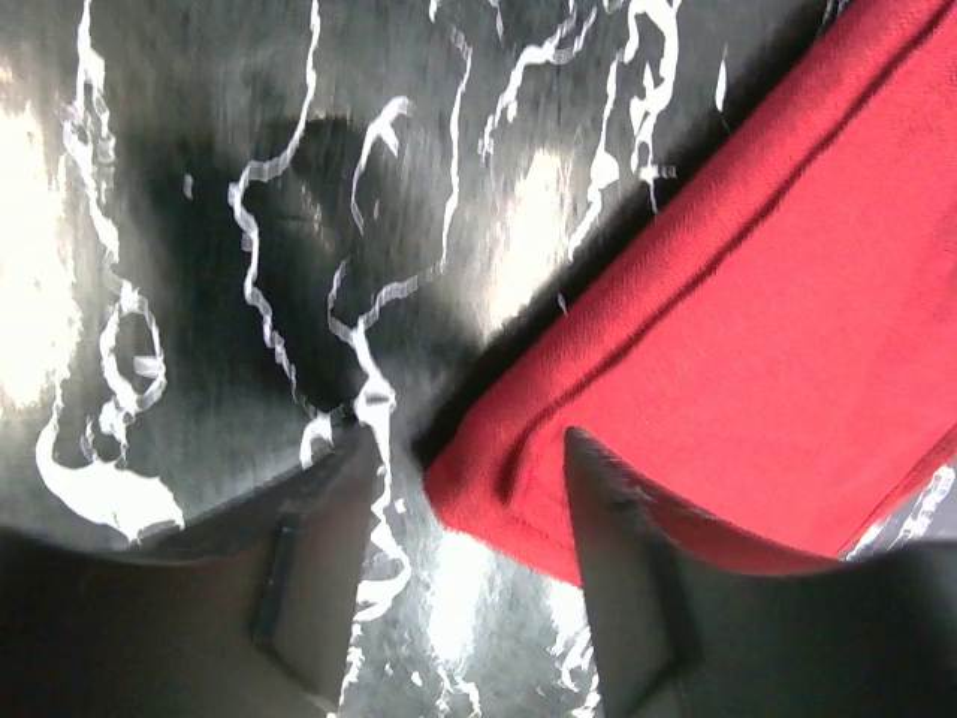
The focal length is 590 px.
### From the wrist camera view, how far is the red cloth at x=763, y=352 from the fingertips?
roughly 0.104 meters

